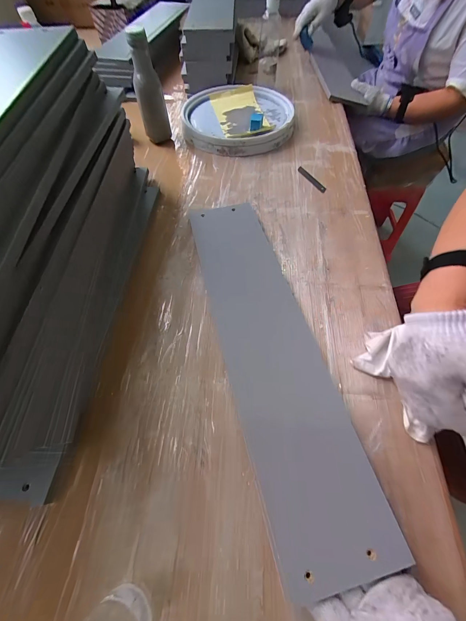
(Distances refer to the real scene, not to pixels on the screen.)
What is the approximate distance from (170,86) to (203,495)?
4.145 feet

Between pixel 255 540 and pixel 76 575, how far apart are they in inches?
7.52

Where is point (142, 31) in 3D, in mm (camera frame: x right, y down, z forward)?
(-177, -547, 493)

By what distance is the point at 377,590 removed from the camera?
235 millimetres

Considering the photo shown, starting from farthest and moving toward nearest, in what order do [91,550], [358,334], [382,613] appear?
[358,334], [91,550], [382,613]

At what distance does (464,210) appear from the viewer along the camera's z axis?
295 millimetres

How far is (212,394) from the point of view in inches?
13.80

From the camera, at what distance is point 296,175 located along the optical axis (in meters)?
0.596

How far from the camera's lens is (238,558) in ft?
0.880

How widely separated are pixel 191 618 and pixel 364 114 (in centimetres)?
123.0

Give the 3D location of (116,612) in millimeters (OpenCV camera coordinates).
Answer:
(-104, 271, 226)

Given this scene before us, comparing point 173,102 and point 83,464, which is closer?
point 83,464

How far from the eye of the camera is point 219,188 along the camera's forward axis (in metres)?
0.588

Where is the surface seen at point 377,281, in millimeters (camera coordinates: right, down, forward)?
(249, -50, 434)

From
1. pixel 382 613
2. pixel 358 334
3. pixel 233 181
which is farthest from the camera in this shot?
pixel 233 181

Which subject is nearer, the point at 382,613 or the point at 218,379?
the point at 382,613

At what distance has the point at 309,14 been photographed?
93.0 cm

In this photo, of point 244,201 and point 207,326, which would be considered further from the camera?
point 244,201

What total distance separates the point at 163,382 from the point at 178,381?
22 millimetres

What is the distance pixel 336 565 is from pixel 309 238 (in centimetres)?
46.1

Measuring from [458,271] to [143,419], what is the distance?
1.356 ft

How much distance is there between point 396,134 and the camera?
0.900m

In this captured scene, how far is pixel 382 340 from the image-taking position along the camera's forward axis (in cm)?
35.5
